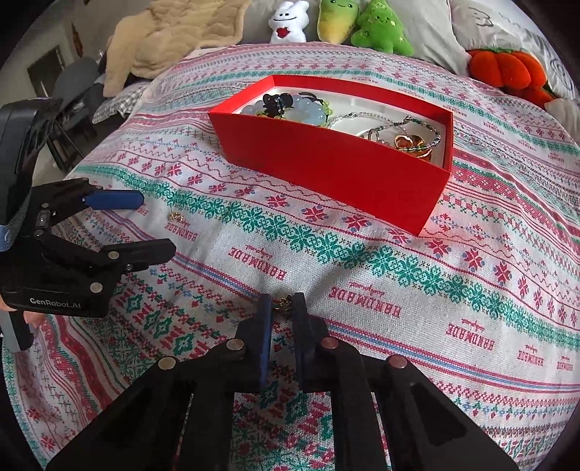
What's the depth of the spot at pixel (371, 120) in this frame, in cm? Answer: 15.3 centimeters
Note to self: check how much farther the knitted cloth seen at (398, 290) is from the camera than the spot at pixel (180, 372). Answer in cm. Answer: 5.2 centimeters
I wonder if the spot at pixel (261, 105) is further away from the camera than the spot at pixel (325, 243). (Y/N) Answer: Y
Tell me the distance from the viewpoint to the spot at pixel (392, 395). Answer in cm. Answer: 5.3 centimeters
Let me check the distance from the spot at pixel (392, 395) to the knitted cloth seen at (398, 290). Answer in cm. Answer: 7.2 centimeters
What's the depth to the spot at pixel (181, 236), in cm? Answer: 15.9 centimeters
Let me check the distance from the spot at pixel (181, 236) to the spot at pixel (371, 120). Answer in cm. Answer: 17.9 centimeters
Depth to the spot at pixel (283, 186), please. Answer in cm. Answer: 17.2 centimeters
